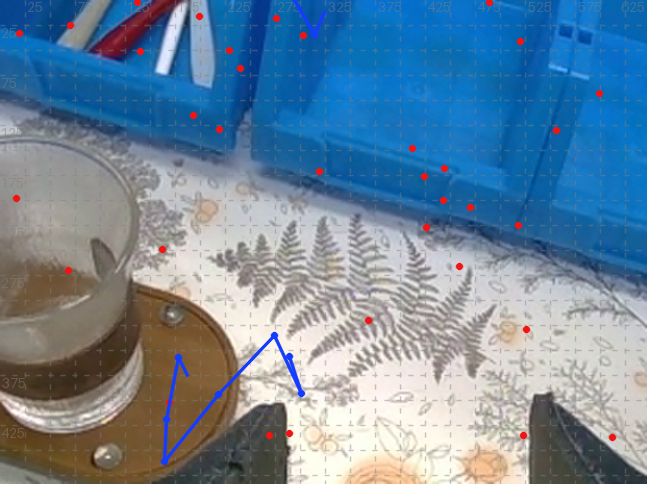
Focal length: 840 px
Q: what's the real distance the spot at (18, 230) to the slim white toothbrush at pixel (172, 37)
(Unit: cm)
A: around 22.6 cm
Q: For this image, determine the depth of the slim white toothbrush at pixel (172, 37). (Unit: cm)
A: around 54.2 cm
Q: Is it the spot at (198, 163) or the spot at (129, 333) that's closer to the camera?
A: the spot at (129, 333)
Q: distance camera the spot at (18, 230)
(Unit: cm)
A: around 35.4 cm
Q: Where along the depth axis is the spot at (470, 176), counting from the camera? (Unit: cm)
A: around 44.5 cm
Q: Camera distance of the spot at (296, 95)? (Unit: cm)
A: around 49.1 cm
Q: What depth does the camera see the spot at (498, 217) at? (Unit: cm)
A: around 45.8 cm
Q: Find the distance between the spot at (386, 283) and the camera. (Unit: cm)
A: around 46.7 cm
